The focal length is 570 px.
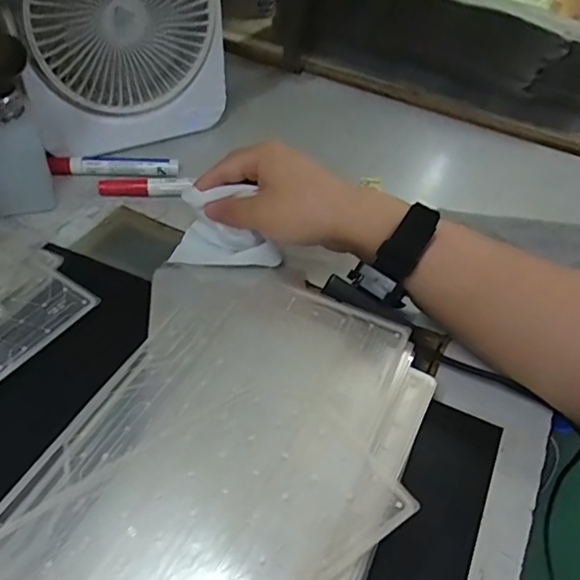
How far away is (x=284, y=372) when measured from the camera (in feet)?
1.126

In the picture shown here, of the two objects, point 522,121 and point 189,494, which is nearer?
point 189,494

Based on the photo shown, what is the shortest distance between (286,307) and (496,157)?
439mm

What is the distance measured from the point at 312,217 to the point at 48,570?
266 mm

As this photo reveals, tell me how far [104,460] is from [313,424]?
11.4cm

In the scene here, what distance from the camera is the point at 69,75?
1.635 ft

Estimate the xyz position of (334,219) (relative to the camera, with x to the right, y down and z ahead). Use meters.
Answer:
(0.032, -0.050, 0.401)

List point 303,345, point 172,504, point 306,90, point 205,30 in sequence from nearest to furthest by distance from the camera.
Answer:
point 172,504 → point 303,345 → point 205,30 → point 306,90

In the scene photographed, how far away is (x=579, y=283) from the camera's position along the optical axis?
35.2cm

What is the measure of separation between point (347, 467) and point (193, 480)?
3.22 inches

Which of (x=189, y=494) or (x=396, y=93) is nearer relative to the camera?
(x=189, y=494)

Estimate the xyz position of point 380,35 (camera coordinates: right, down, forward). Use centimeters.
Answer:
(11.9, -33.3, 74.3)

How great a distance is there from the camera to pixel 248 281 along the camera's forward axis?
42.9 cm

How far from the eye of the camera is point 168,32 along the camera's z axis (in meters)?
0.520

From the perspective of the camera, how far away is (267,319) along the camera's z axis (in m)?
0.377

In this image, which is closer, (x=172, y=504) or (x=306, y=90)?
(x=172, y=504)

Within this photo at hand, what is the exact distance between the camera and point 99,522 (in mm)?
272

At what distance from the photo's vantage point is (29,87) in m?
0.488

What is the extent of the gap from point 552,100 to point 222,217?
0.461 meters

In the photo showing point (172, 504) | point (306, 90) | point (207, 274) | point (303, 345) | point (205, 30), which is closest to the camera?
point (172, 504)

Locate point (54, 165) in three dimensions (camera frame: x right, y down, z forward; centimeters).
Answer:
(-21.9, -11.5, 52.5)

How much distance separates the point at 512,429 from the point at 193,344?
0.215 m

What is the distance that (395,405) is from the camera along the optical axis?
0.340 m
